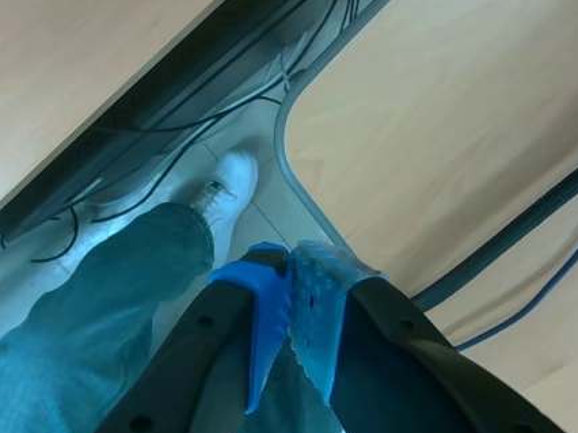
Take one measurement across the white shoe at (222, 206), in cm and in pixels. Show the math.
Real span ~ 9.3 cm
Opposite edges: (199, 197), (240, 214)
Span in the image = sqrt((240 - 199)**2 + (214 - 197)**2) = 44 px
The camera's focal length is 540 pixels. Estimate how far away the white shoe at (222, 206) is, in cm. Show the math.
Distance from the camera = focal length * real span / span in the image = 540 * 9.3 / 44 = 114.1 cm
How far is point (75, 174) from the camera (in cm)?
61.5
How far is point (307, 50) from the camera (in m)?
1.06
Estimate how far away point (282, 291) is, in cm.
12.4
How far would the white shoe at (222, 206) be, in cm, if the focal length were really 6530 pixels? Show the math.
Distance from the camera = focal length * real span / span in the image = 6530 * 9.3 / 44 = 1380.2 cm
